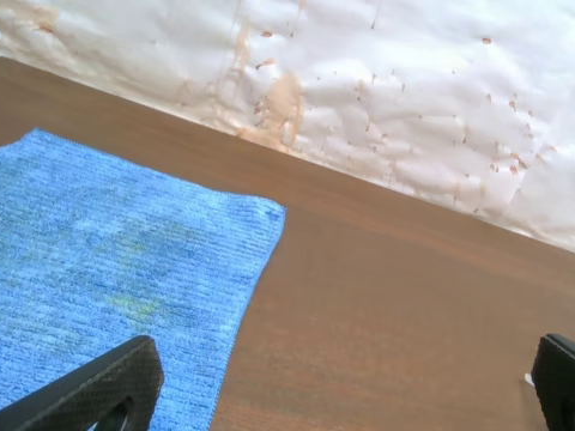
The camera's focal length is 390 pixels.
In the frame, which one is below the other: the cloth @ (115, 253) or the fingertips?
the fingertips

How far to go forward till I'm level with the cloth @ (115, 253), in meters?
0.191 meters

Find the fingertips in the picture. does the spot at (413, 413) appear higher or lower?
lower

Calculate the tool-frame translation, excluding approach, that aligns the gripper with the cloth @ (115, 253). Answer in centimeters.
left 19.8 centimeters / down 9.7 centimeters

